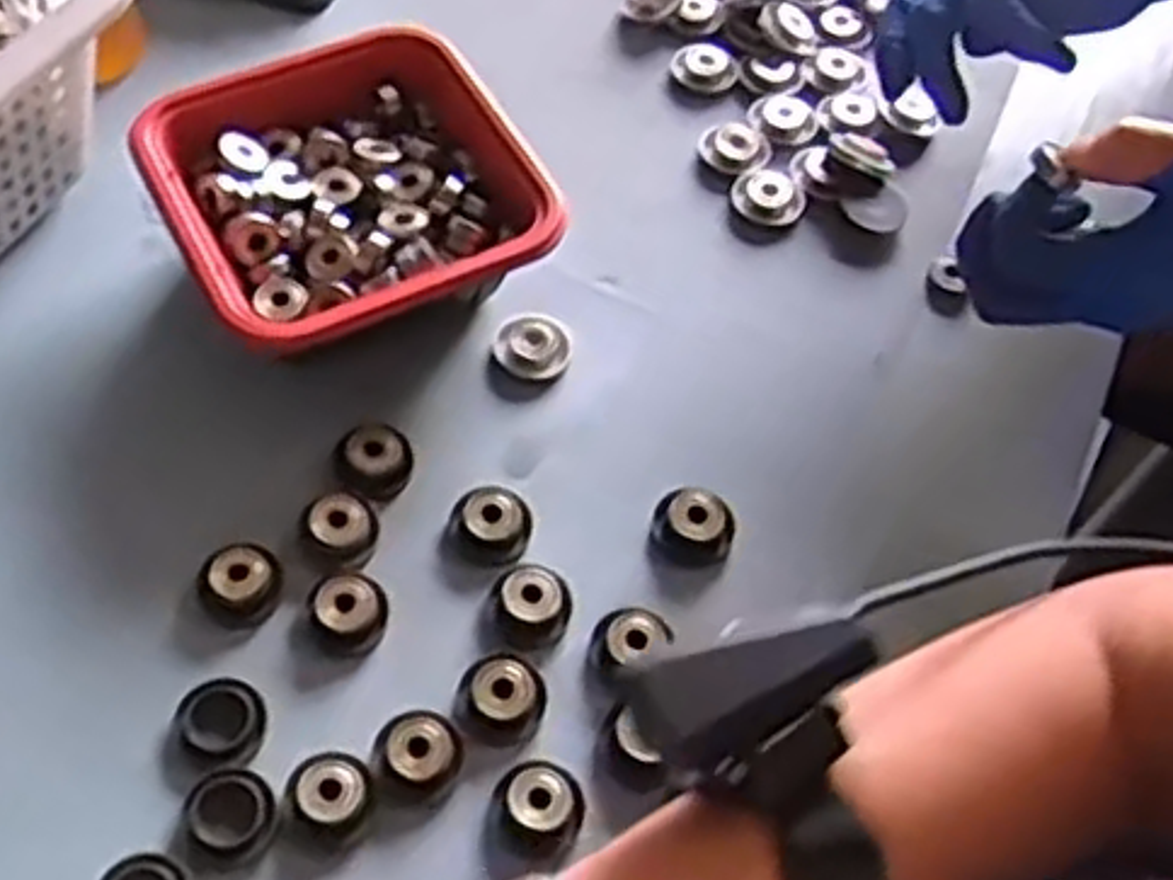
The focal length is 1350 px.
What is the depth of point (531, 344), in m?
0.593
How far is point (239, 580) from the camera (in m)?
0.510
